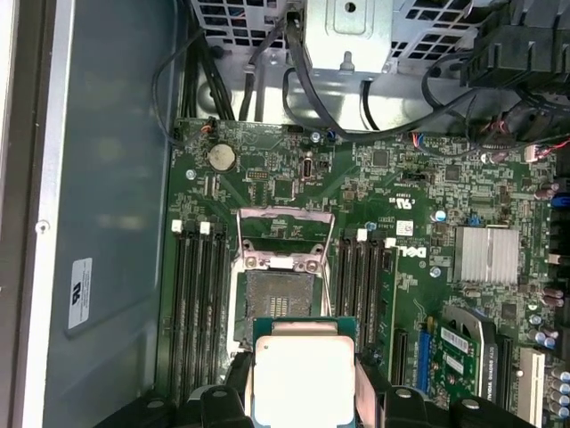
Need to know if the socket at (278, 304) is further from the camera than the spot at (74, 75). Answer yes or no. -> yes
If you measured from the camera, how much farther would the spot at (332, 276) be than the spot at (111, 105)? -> 0.104 m
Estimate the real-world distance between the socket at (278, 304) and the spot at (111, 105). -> 0.176 m
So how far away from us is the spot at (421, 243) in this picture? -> 0.276 m
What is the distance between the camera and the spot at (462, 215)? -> 0.277 m
